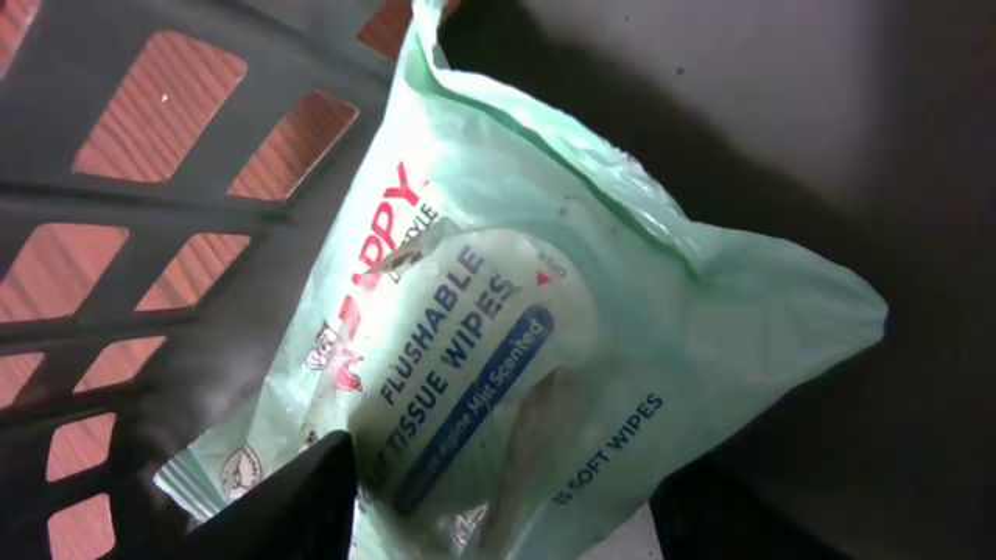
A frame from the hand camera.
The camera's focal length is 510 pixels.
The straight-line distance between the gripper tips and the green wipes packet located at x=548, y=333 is 0.034 meters.
